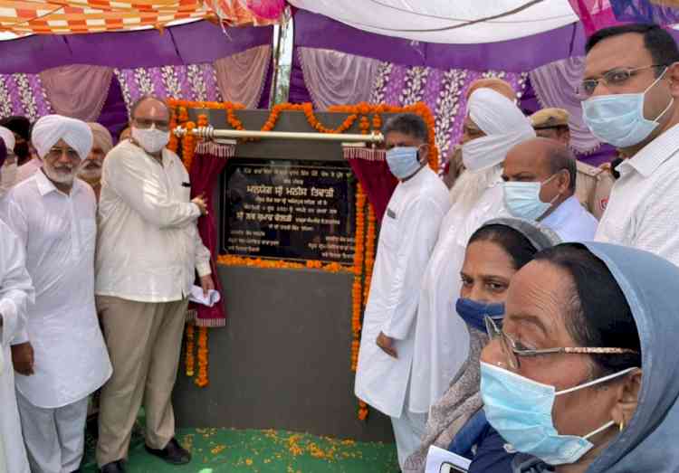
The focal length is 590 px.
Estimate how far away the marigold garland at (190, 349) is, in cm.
385.9
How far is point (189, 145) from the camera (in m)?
3.689
